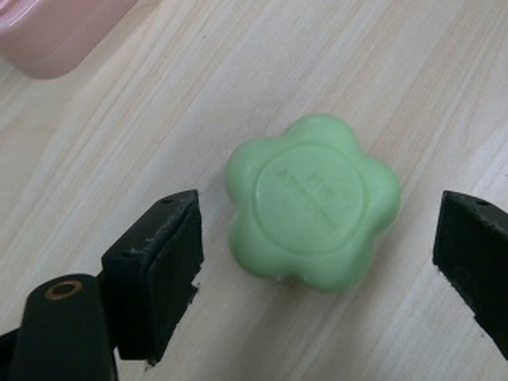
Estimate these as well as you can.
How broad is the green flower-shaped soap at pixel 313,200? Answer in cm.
around 6.0 cm
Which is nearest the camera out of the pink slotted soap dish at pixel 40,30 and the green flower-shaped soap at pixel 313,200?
the green flower-shaped soap
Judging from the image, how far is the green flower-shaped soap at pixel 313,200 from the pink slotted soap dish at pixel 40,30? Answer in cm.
around 13.7 cm
